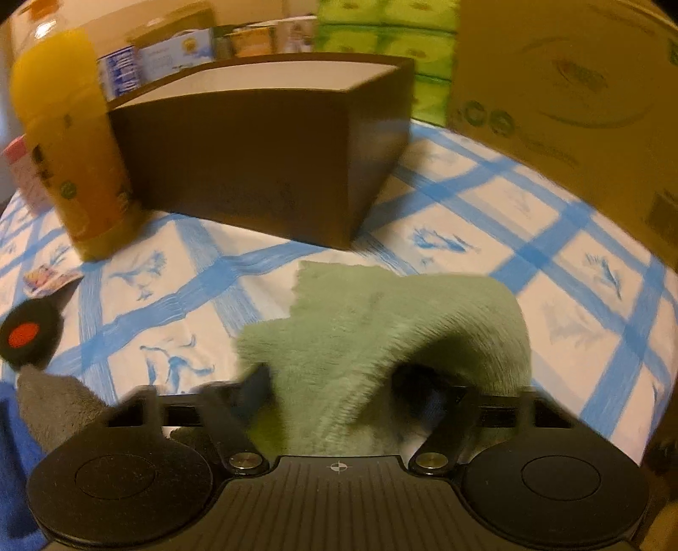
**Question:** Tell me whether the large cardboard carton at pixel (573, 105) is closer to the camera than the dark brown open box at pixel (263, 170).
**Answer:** No.

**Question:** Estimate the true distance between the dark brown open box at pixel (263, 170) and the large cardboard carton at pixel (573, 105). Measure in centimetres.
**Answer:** 35.5

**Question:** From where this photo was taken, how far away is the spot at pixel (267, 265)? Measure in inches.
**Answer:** 8.7

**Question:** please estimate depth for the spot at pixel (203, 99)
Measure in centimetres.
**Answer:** 17.2

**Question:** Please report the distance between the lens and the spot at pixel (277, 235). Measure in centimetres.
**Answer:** 24.3

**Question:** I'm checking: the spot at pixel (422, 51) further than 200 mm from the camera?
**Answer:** Yes.

